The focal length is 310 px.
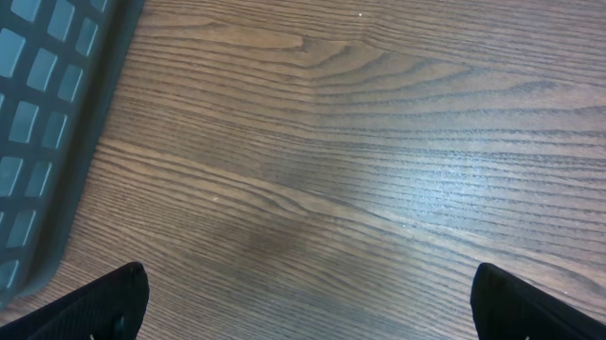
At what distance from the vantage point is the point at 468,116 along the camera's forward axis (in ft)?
0.74

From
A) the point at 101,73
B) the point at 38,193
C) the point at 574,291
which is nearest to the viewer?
the point at 574,291

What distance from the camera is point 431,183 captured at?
0.736 ft

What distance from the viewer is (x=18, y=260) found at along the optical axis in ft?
0.72

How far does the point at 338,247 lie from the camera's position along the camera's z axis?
23.0cm

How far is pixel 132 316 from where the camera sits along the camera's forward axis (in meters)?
0.09

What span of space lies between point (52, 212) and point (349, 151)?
23.4 centimetres

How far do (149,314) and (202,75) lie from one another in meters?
0.20

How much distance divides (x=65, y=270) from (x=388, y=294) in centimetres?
27.1

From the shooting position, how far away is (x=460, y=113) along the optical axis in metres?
0.23

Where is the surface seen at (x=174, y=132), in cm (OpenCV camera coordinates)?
(-11.0, -3.2, 26.5)

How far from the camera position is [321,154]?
0.24 m

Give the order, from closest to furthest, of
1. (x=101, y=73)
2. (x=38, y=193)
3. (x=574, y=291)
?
(x=574, y=291) → (x=38, y=193) → (x=101, y=73)

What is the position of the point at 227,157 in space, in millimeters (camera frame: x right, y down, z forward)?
(-61, -10, 254)

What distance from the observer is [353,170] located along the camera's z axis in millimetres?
235

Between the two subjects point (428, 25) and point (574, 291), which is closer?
point (574, 291)

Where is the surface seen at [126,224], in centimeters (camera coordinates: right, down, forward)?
(-14.9, 4.6, 26.1)

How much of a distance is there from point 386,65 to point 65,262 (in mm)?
318

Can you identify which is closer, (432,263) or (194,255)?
(432,263)

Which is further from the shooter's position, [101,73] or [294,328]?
[101,73]

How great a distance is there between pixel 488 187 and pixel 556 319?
0.579 ft

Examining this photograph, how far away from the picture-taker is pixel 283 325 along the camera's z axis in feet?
0.75

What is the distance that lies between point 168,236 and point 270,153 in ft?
0.36
